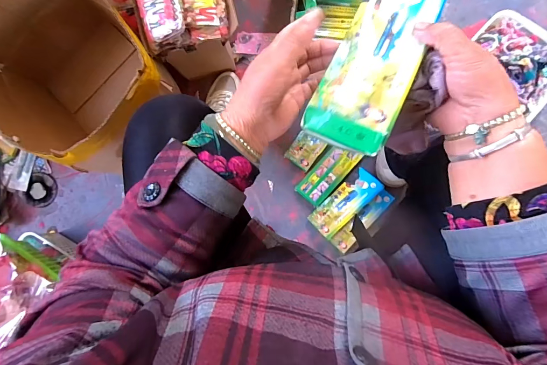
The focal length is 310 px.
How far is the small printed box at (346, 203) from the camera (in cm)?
74.5
